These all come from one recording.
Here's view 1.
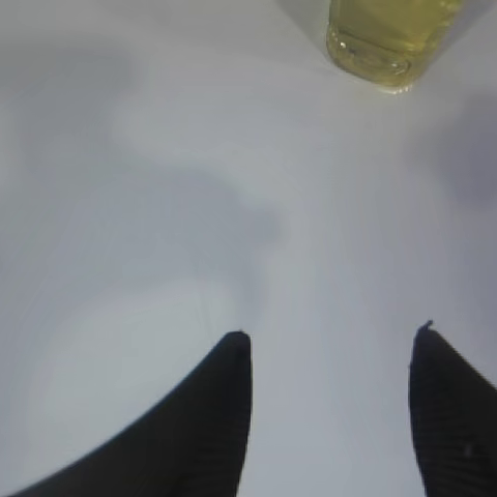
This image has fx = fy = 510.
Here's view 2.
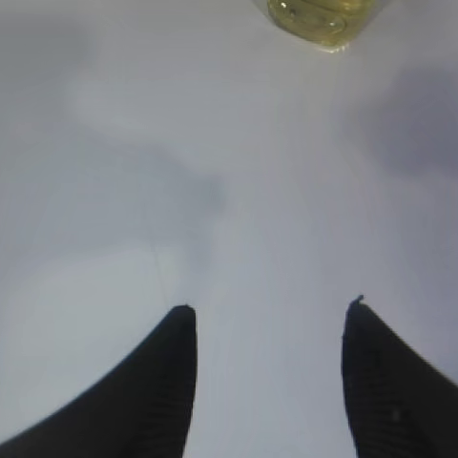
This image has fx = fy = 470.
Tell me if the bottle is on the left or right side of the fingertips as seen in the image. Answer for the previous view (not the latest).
right
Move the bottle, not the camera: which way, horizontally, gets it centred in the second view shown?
left
